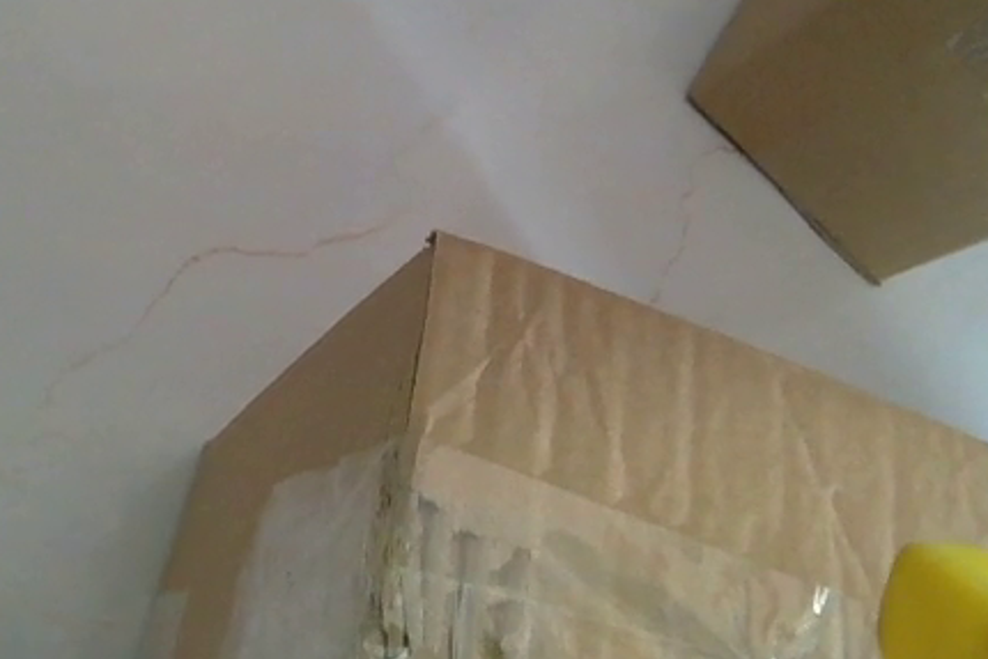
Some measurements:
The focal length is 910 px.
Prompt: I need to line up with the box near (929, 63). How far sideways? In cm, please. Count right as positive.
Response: 19.6

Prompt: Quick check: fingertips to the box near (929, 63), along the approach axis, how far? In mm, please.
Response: 277

